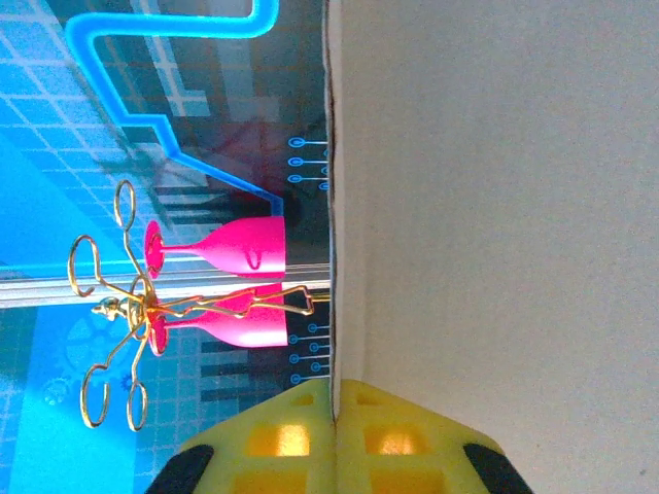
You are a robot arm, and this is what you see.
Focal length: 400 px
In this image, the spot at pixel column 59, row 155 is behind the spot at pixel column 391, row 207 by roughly 9.9 in.
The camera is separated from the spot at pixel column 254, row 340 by 20.4 in.
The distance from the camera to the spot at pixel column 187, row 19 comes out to 10.9 in.
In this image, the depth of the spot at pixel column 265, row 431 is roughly 2.8 in.
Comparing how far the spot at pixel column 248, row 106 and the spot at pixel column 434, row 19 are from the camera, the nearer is the spot at pixel column 434, row 19.
